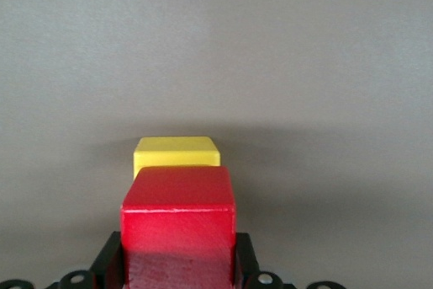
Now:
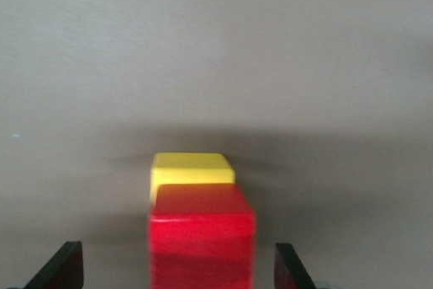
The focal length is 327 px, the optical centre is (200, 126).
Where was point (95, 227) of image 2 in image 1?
[80, 216]
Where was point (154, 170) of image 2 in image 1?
[136, 154]
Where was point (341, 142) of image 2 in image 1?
[334, 122]
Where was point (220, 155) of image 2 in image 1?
[208, 138]
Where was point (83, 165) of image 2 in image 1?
[65, 153]
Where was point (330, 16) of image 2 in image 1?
out of view
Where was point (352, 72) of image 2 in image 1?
[344, 47]
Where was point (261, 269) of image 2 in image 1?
hidden
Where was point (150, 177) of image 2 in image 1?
[135, 163]
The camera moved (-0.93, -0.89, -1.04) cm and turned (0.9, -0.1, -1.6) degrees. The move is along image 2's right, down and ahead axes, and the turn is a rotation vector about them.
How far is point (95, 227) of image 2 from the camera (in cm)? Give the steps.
Same point in image 1: (80, 216)
Lens distortion: small
Without the rotation = (80, 216) rotated by (-0.9, 0.1, 1.6) degrees = (78, 218)
Parallax in x = 78 - 95 = -17 px
Pixels from centre = 78 - 200 = -122 px
Depth = (focal length * move right - pixels from centre * move ahead) / parallax = (327 * (-0.93) - (-122) * (-1.04)) / (-17) = (-304.11 - 126.88) / (-17) = -430.99 / (-17) = 25.4 cm
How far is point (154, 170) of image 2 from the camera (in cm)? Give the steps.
Same point in image 1: (136, 154)
Lens distortion: small
Without the rotation = (136, 154) rotated by (-0.9, 0.1, 1.6) degrees = (136, 157)
Parallax in x = 136 - 154 = -18 px
Pixels from centre = 136 - 200 = -64 px
Depth = (focal length * move right - pixels from centre * move ahead) / parallax = (327 * (-0.93) - (-64) * (-1.04)) / (-18) = (-304.11 - 66.56) / (-18) = -370.67 / (-18) = 20.6 cm
